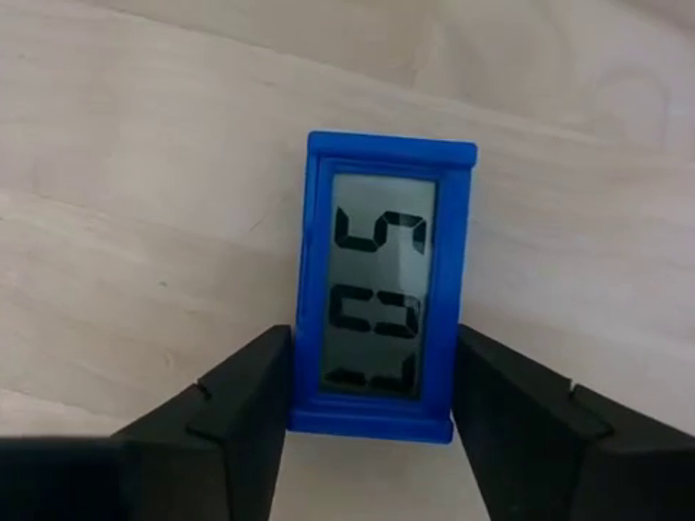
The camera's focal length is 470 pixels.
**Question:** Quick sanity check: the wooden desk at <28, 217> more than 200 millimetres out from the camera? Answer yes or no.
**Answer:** no

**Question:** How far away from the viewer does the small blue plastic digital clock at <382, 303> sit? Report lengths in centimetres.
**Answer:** Looking through the camera, the small blue plastic digital clock at <382, 303> is about 9.8 centimetres away.

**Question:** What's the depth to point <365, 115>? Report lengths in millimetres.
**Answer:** Seen from the camera, point <365, 115> lies at a depth of 116 millimetres.

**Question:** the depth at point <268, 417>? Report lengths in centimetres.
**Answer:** The camera is separated from point <268, 417> by 7.9 centimetres.

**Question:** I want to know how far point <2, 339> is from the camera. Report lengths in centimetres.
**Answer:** Point <2, 339> appears at a camera distance of 11.2 centimetres.

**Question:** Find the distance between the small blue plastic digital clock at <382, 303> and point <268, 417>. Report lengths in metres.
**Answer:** The straight-line distance between the small blue plastic digital clock at <382, 303> and point <268, 417> is 0.033 metres.

